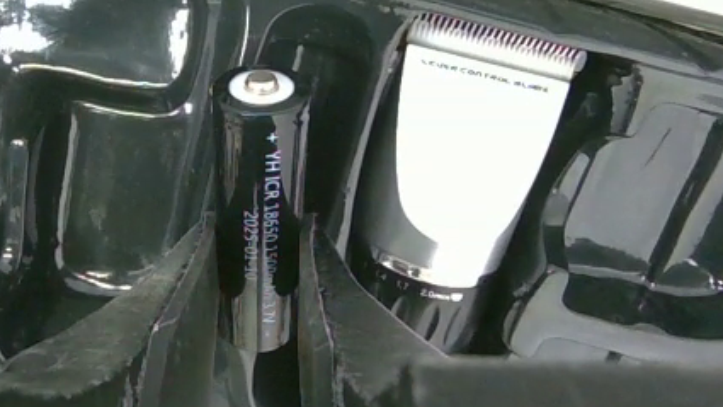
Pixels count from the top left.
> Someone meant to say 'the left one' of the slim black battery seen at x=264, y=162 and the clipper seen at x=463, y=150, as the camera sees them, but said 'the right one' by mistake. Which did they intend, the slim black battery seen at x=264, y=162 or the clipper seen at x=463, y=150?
the slim black battery
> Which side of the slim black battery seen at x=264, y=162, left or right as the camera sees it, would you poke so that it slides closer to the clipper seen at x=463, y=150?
left
